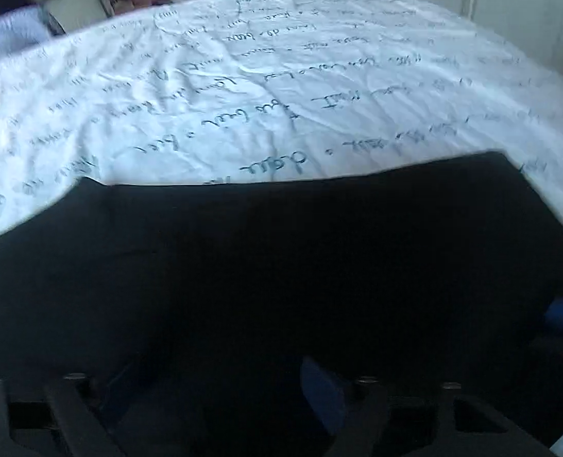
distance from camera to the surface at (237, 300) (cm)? Roughly 16.9 centimeters.
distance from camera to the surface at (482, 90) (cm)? Roughly 34.5 centimeters.
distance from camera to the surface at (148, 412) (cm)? Roughly 13.2 centimeters.
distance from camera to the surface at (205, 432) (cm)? Roughly 12.8 centimeters.
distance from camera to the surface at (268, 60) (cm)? Roughly 36.9 centimeters.
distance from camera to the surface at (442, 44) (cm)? Roughly 43.2 centimeters.
